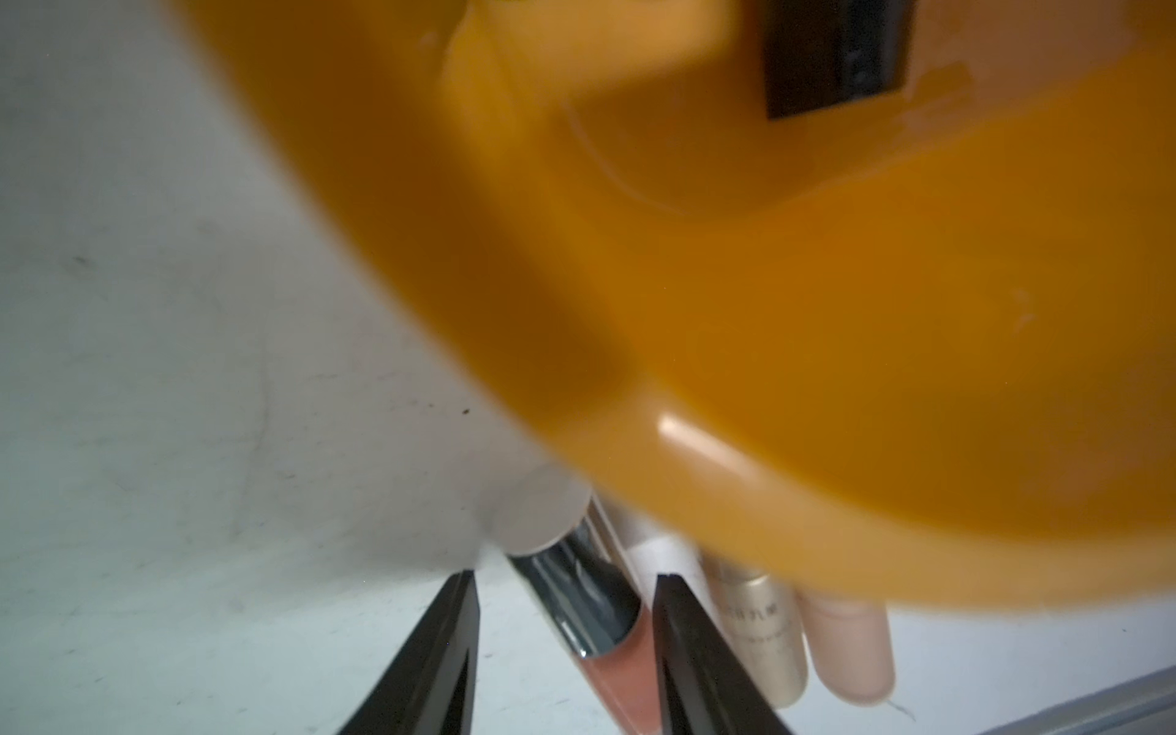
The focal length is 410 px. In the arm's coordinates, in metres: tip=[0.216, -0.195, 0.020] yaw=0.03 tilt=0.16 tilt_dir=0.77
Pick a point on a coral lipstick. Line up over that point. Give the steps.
Coral lipstick: pixel (598, 612)
Where the gripper would land: (581, 595)
Offset right in the picture ≈ 0.001 m
Offset up in the picture ≈ 0.009 m, after correcting for the viewing angle (in raw pixels, the point is below the landing spot)
Picture right, in the arm's axes = (cos(yaw), sin(yaw)) = (cos(0.03), sin(0.03)) = (1.000, 0.030)
Picture up, in the arm's axes = (-sin(yaw), cos(yaw)) = (-0.030, 1.000)
Move = offset right × picture right + offset up × picture up = 0.001 × (1.000, 0.030) + 0.009 × (-0.030, 1.000) = (0.001, 0.009) m
New position = tip + move = (0.216, -0.195) + (0.001, 0.009) = (0.217, -0.186) m
Length of the move = √(0.001² + 0.009²) = 0.009 m
Lined up already (within 0.02 m)? 0.009 < 0.02, so yes
